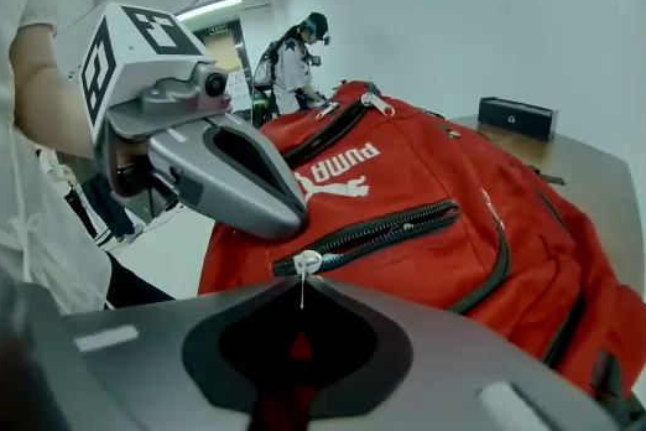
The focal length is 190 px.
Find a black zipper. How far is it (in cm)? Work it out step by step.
Position in the image: (385, 230)
Opposite edges: (359, 223), (370, 254)
Size in pixels = sqrt((370 - 359)**2 + (254 - 223)**2) = 33 px
Actual size ~ 2.1 cm
Depth = focal length * actual size / size in pixels = 190 * 2.1 / 33 = 12.1 cm
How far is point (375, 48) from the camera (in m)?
1.135
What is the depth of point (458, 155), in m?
0.133
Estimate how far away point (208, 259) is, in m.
0.160
